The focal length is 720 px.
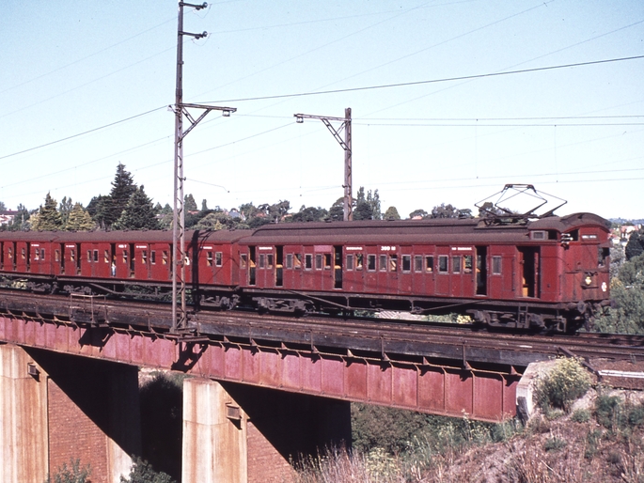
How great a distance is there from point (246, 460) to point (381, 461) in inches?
213

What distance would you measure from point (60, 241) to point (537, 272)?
2561 centimetres

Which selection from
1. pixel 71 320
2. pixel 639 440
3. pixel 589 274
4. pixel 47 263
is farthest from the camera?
pixel 47 263

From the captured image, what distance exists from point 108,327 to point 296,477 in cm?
896

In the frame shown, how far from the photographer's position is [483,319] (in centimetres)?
2330

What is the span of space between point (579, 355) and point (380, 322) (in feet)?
30.3

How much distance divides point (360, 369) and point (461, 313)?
6460 mm

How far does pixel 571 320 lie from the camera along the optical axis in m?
22.9

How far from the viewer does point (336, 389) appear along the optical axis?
20.6 metres

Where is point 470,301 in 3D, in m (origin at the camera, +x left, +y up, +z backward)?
(-4.76, -1.91, -23.27)

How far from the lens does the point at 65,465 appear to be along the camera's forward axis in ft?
106

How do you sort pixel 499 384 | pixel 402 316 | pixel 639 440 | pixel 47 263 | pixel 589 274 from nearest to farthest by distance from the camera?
pixel 639 440 → pixel 499 384 → pixel 589 274 → pixel 47 263 → pixel 402 316

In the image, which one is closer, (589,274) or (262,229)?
(589,274)

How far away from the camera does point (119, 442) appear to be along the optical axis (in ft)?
111

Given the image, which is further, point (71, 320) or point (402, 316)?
point (402, 316)

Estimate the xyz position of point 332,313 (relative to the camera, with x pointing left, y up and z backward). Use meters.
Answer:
(-0.42, -2.95, -29.57)

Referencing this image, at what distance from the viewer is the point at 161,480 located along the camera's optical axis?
32104 mm

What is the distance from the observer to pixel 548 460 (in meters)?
14.1

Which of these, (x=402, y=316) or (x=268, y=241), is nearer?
(x=268, y=241)

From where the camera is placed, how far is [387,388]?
19.5 m

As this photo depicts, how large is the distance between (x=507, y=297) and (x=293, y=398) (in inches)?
340

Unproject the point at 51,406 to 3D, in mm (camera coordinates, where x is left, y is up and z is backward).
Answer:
(12520, -7633, -32950)

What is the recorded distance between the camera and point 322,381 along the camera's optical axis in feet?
68.5
